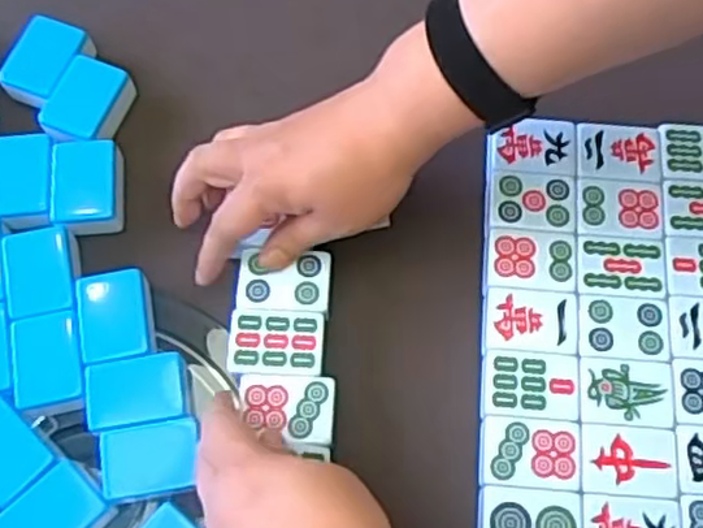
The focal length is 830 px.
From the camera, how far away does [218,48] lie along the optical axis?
0.557 metres

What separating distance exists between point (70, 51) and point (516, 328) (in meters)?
0.326

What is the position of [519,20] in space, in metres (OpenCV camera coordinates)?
(0.073, -0.106, 0.356)

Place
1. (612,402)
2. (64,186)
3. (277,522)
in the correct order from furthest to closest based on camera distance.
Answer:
(64,186) > (612,402) > (277,522)

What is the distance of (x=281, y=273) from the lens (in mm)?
478

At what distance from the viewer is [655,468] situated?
0.439m

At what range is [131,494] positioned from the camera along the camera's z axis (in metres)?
0.441

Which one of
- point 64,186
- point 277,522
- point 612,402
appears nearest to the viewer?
point 277,522

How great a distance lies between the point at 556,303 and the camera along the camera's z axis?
1.548ft

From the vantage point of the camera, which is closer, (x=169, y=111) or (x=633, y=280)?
(x=633, y=280)

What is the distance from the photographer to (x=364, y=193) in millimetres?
425

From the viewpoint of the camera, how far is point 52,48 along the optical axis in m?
0.527

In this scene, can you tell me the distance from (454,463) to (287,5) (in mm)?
322

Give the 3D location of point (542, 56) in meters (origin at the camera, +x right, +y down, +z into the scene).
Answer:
(0.084, -0.092, 0.363)

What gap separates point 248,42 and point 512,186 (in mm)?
205

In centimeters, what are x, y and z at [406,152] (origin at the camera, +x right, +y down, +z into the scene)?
(2.7, -5.5, 41.1)

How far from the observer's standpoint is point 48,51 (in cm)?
52.7

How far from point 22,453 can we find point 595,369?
314 mm

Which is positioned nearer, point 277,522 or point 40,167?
point 277,522

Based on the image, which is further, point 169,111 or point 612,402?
point 169,111

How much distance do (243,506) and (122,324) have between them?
146 millimetres

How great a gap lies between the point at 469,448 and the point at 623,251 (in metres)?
0.146

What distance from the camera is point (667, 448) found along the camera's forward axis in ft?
1.455
